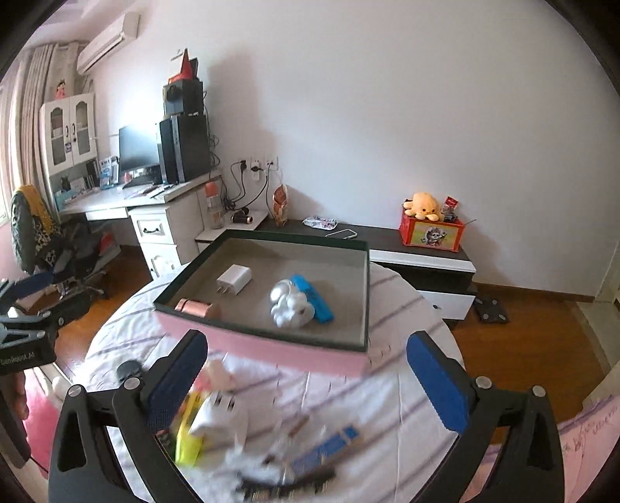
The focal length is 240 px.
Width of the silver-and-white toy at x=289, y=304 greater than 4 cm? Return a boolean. True
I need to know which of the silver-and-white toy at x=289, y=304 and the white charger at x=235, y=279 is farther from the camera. white charger
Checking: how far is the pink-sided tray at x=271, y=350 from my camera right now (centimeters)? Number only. 25.2
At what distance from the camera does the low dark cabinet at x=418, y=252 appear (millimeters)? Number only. 1102
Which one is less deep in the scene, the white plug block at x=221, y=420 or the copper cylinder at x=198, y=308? white plug block
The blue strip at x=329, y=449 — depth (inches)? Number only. 6.6
